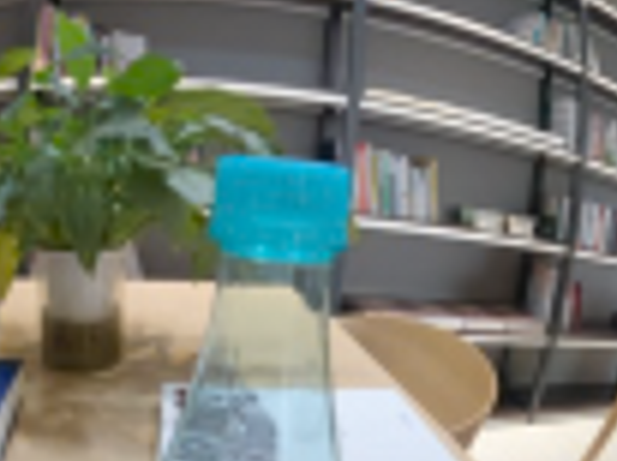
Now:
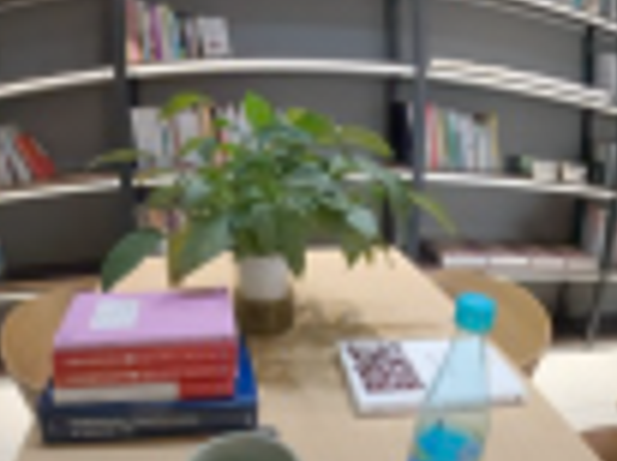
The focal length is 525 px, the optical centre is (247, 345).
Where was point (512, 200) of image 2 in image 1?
[449, 254]
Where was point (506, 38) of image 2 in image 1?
[454, 78]
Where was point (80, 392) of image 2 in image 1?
out of view
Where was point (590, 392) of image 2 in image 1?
out of view
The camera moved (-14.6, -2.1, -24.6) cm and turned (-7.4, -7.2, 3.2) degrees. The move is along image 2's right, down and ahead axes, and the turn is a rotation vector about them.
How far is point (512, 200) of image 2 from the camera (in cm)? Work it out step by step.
Same point in image 1: (449, 254)
Lens distortion: too large to triangulate
Depth by eye ≈ 221.4 cm
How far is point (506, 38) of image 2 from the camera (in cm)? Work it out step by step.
Same point in image 1: (454, 78)
Lens distortion: too large to triangulate
Depth by eye ≈ 183.4 cm
